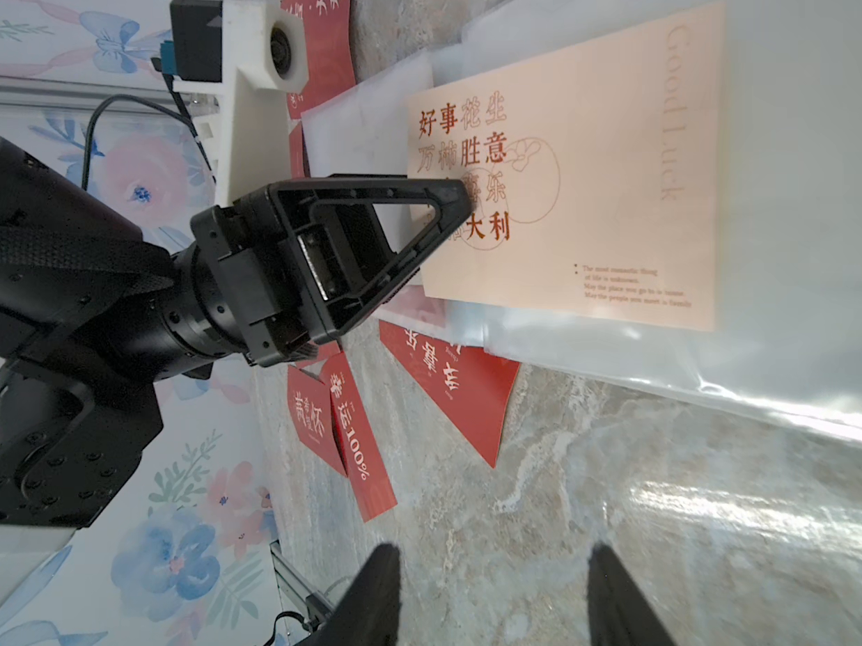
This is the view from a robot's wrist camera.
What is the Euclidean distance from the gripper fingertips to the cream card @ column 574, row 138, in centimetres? 13.9 cm.
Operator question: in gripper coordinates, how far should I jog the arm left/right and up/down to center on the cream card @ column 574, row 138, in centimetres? Right: 2.6 cm and up: 6.1 cm.
